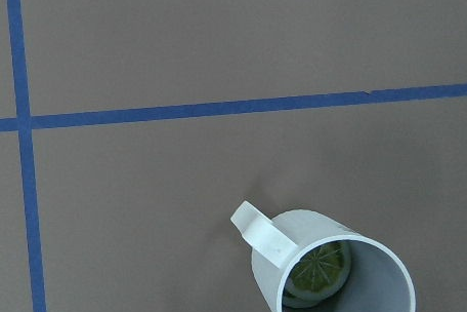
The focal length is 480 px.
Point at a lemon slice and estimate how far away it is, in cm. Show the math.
Position in the image: (320, 273)
Endpoints: (296, 297), (348, 245)
Size in the image = √((348 - 296)² + (297 - 245)²) = 74 px
Real size ≈ 5.5 cm
Distance from the camera = focal length × real size / size in the image = 480 × 5.5 / 74 = 35.7 cm
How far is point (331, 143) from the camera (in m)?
0.375
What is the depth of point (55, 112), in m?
0.364
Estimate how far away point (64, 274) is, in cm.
36.8
